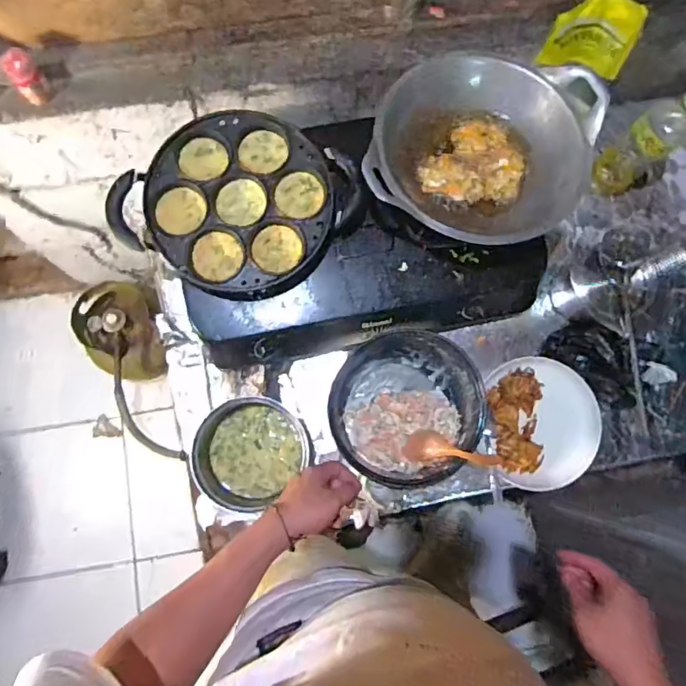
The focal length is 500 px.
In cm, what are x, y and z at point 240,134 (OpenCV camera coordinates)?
(-15.7, -32.0, 76.4)

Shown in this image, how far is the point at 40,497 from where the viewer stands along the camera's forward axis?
59.02 inches

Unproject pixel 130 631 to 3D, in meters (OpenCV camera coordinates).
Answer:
(-0.194, 0.263, 0.456)

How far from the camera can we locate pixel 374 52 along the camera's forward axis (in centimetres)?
86.3

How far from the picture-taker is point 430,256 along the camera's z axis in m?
0.80

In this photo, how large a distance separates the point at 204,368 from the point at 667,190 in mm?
936

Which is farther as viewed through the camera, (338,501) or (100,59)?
(100,59)

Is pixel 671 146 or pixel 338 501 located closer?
pixel 338 501

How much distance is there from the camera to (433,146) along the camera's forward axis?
797 millimetres

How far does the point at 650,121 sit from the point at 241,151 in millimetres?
653

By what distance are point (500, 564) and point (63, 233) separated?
1538 millimetres

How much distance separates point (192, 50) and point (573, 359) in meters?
0.82

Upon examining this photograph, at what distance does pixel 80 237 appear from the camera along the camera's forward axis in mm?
1322

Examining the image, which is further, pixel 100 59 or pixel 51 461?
pixel 51 461

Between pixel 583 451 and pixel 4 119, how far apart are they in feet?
3.67

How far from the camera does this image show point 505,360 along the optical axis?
894mm

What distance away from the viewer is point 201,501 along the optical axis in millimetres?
855

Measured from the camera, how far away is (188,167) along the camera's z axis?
0.77 meters

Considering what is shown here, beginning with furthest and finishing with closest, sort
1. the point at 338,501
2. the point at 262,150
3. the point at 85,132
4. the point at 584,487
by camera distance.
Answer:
the point at 584,487
the point at 85,132
the point at 262,150
the point at 338,501

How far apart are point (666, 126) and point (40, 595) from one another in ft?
6.31

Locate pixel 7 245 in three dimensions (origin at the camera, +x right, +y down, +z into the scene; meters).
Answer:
(-0.983, -0.285, 1.460)

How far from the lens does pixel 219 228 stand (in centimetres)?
76.1

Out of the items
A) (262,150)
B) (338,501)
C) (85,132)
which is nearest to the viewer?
(338,501)
